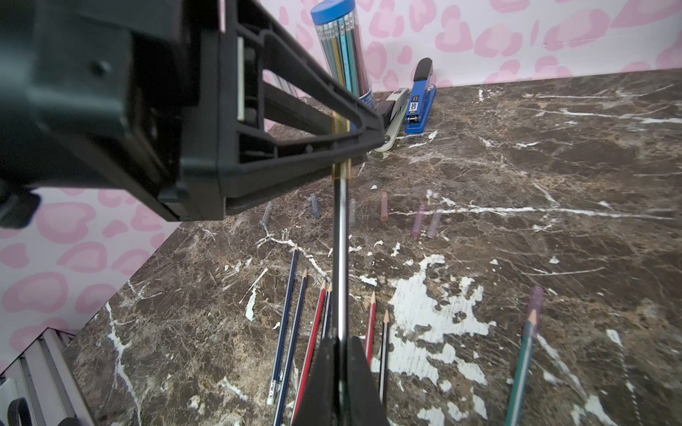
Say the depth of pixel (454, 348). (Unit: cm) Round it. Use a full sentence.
The distance from the camera to pixel (454, 348) is 22 centimetres.
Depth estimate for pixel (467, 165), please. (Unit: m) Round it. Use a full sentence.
Pixel (467, 165) sits 0.36 metres from the camera.
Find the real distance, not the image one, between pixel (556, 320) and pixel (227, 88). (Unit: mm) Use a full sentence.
Pixel (556, 320) and pixel (227, 88) sit about 293 millimetres from each other.
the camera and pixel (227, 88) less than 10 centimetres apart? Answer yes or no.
Yes
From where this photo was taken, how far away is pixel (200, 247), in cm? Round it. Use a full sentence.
The distance from the camera to pixel (200, 247) is 43 centimetres.
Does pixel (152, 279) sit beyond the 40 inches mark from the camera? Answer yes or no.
No
